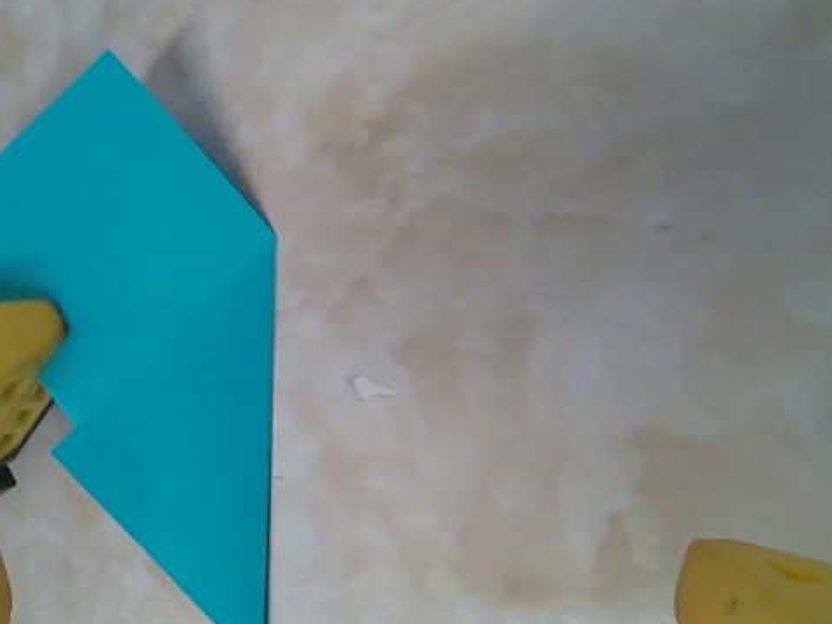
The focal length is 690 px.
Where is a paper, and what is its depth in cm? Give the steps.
Position in the image: (103, 214)
Endpoints: (64, 465), (273, 278)
Size in pixels = √((273 − 64)² + (465 − 278)²) = 280 px
Real size ≈ 9.5 cm
Depth = focal length × real size ÷ size in pixels = 690 × 9.5 ÷ 280 = 23.4 cm
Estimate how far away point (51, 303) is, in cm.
23.8
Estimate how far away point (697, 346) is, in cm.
12.8
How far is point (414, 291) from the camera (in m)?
0.18
